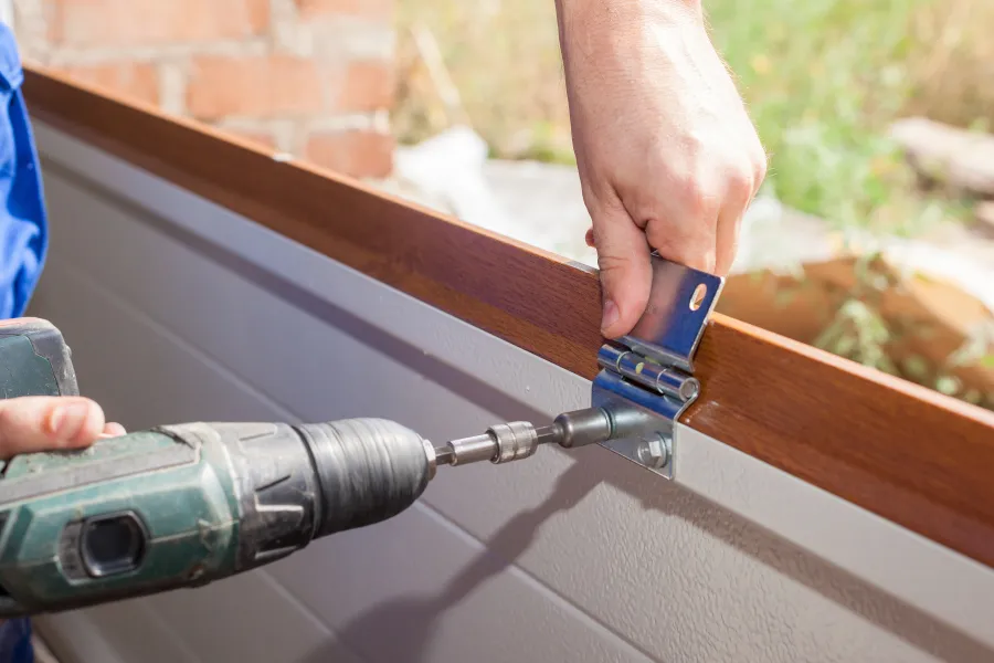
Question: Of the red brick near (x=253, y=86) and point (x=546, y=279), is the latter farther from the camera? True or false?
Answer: false

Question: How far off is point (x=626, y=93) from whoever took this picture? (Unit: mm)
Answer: 801 mm

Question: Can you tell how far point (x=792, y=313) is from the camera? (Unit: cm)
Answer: 213.6 cm

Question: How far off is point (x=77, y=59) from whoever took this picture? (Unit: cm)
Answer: 164.3 cm

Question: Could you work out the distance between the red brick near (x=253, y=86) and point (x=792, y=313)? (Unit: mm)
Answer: 878 mm

